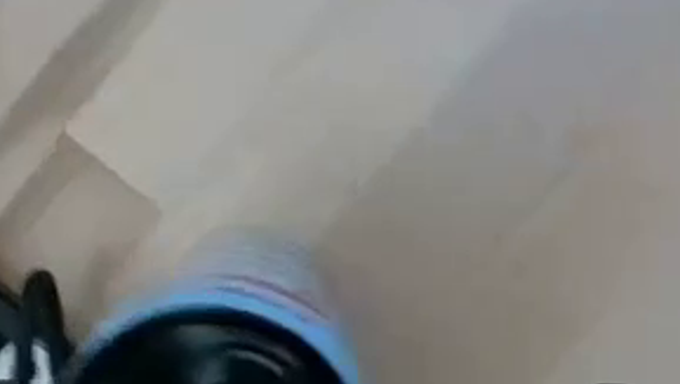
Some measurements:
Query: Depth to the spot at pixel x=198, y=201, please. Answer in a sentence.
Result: I'd say 27.4 cm.
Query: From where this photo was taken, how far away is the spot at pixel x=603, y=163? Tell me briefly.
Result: Estimated at 28.3 cm.
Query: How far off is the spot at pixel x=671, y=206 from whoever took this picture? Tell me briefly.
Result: About 28.5 cm from the camera.
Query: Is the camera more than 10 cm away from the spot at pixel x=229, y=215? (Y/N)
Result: Y
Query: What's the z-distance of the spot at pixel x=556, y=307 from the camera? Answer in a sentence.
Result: The depth is 28.4 cm.
